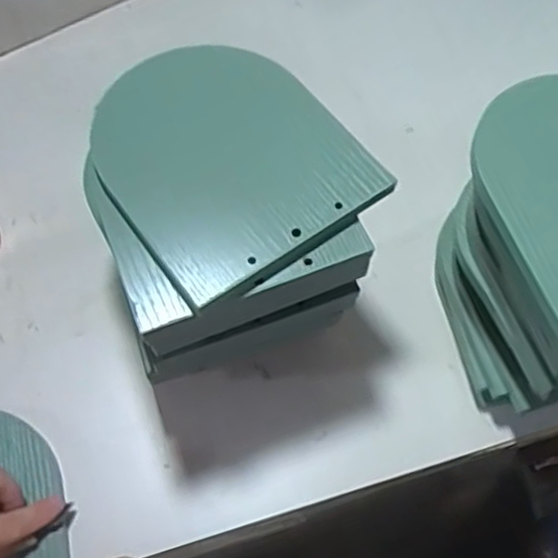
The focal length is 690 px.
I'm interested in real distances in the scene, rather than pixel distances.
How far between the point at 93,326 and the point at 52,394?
62mm

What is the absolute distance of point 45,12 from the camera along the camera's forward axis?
695 millimetres

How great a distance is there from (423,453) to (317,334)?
122 millimetres

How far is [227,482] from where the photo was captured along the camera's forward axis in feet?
1.770

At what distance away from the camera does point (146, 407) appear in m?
0.552

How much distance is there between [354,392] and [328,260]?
0.182 meters

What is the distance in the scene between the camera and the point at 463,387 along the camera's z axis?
0.568m

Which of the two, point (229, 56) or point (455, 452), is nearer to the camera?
point (229, 56)

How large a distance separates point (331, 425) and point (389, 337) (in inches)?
3.42

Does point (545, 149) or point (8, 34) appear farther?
point (8, 34)

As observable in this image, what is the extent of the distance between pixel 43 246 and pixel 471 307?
364 mm

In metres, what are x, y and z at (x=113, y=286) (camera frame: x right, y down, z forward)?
(-0.140, 0.006, 0.585)

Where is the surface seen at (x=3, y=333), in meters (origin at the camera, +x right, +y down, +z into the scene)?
(-0.230, 0.045, 0.582)

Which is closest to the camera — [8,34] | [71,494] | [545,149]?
[545,149]

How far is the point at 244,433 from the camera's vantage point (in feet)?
1.808

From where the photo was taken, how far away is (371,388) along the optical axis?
21.92 inches

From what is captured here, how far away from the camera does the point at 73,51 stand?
2.399ft

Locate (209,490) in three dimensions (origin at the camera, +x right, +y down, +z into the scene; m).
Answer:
(-0.053, 0.160, 0.536)

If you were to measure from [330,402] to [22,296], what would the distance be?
274mm

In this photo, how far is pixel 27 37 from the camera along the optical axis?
709 millimetres

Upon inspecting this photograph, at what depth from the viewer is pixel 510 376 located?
1.683 ft

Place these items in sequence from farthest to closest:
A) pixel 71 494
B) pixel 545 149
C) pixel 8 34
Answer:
pixel 8 34
pixel 71 494
pixel 545 149

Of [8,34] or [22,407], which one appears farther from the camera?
[8,34]
